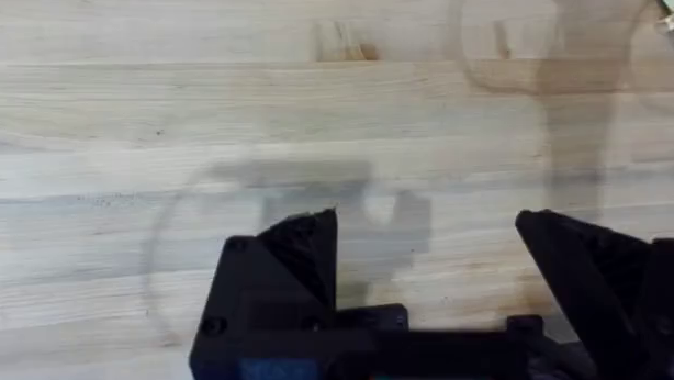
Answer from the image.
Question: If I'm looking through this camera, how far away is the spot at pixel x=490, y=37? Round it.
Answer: 0.48 meters.

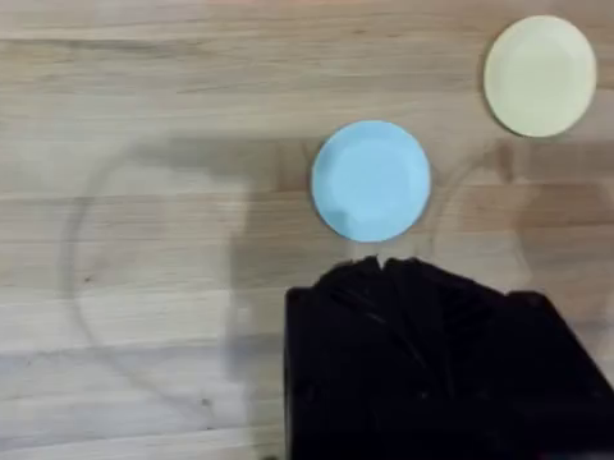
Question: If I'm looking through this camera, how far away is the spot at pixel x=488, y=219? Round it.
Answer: 0.48 meters.

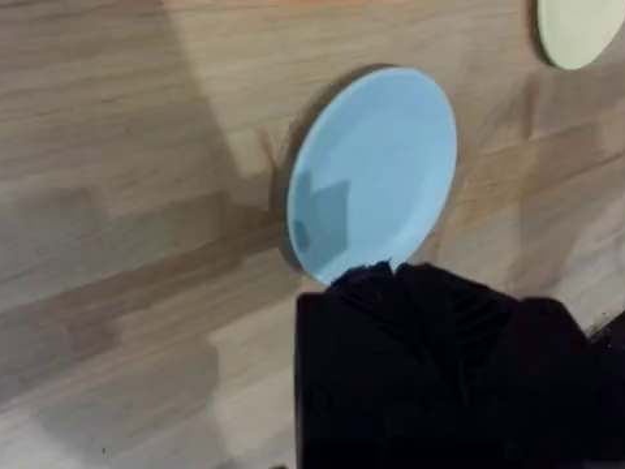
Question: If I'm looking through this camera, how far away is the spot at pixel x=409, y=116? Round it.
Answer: 0.24 meters.

